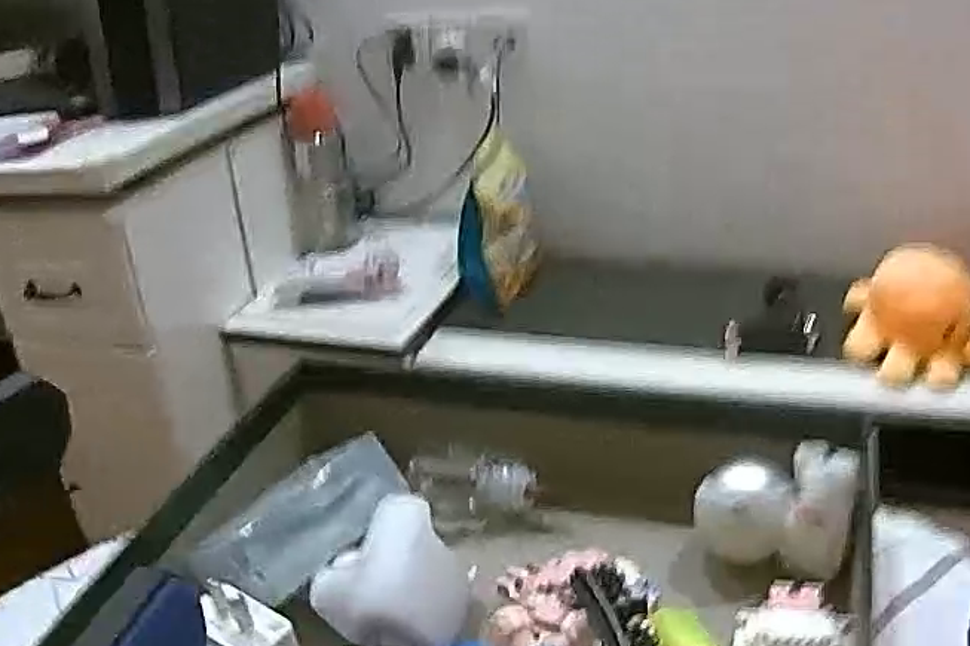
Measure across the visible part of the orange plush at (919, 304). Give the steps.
Real size ≈ 15.9 cm
Edge pixels: (915, 375), (923, 246)
Size in the image = √((923 - 915)² + (375 - 246)²) = 129 px
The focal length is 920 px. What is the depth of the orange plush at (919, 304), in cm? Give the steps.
Depth = focal length × real size / size in the image = 920 × 15.9 / 129 = 113.4 cm
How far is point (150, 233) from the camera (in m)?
1.073
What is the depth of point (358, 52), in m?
1.404
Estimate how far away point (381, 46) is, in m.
1.388
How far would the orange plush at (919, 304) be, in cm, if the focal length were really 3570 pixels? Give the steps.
Depth = focal length × real size / size in the image = 3570 × 15.9 / 129 = 440.0 cm
